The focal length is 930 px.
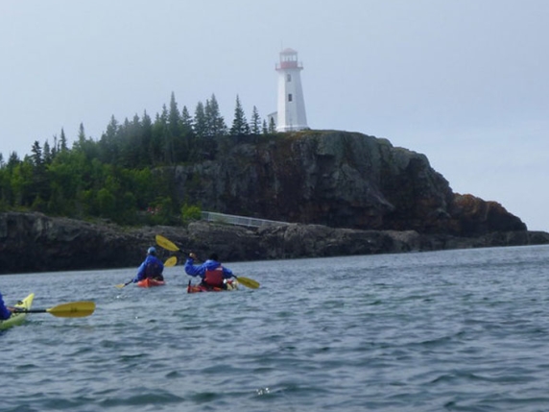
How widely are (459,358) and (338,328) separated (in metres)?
5.69

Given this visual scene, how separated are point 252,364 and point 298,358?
0.94 metres

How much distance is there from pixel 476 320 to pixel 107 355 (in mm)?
8942

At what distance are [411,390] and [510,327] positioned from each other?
24.8 feet

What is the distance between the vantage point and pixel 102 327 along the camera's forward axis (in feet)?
79.6

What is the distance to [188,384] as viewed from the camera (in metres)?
14.7

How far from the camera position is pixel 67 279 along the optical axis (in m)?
64.6

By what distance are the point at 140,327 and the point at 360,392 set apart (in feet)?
37.7

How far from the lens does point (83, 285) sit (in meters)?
52.3

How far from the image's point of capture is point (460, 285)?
36612 mm

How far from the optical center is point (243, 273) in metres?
65.0

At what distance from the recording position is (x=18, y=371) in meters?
16.8

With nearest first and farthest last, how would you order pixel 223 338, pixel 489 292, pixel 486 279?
pixel 223 338 < pixel 489 292 < pixel 486 279

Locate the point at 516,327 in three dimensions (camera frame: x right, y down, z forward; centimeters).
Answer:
(527, 265, 2034)

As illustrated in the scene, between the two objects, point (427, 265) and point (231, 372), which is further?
point (427, 265)

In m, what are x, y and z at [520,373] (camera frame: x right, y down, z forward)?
(3.80, 2.58, 14.44)

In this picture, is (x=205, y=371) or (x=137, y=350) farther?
(x=137, y=350)

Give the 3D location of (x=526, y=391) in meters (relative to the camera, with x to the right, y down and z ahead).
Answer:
(3.51, 2.58, 13.03)

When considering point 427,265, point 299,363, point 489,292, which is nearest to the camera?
point 299,363

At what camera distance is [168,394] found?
45.5 feet

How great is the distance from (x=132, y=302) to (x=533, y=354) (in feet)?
64.8

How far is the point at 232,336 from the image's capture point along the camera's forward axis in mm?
20843

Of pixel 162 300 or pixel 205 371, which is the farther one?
pixel 162 300
